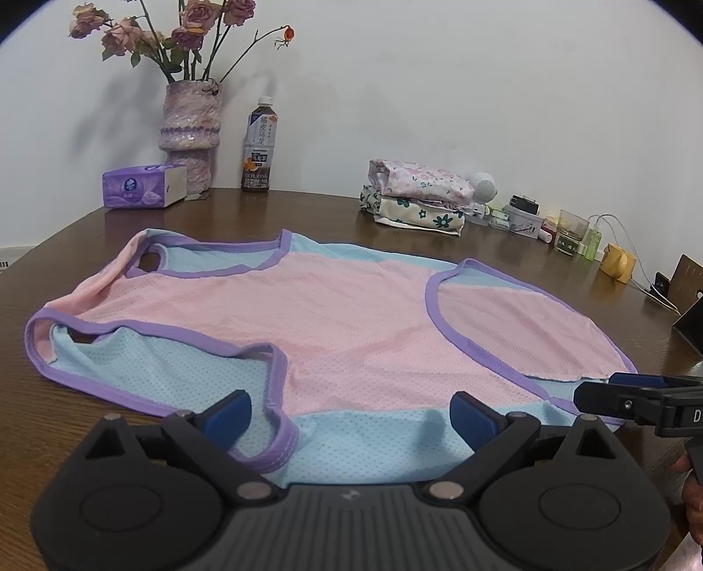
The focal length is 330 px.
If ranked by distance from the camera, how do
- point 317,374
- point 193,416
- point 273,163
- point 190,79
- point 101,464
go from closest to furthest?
point 101,464 → point 193,416 → point 317,374 → point 190,79 → point 273,163

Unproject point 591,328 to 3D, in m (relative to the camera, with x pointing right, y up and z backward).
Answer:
(0.291, -0.013, -0.319)

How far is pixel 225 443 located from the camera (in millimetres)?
109

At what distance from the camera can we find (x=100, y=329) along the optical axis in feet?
0.568

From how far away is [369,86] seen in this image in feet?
1.995

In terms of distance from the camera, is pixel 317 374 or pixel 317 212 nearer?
pixel 317 374

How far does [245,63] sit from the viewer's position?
534 mm

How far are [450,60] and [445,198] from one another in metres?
0.433

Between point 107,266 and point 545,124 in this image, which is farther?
point 545,124

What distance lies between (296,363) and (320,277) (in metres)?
0.124

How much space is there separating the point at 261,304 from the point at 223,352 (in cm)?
6.6

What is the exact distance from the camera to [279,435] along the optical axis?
14.2cm

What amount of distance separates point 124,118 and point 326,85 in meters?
0.496

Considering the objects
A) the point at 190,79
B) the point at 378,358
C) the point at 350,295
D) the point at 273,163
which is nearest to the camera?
the point at 378,358

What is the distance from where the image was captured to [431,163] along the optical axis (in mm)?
724

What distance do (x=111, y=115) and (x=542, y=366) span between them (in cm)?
95.6

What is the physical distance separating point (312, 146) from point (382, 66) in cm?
25.7

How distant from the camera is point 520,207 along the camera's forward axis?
2.515 feet

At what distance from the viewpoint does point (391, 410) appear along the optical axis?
16.9 cm

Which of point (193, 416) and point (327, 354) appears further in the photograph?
point (327, 354)

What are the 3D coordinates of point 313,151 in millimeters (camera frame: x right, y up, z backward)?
(-87, 379, -672)

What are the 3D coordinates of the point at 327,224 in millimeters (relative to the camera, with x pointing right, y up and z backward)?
(-36, 141, -479)

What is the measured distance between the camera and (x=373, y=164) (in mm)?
549
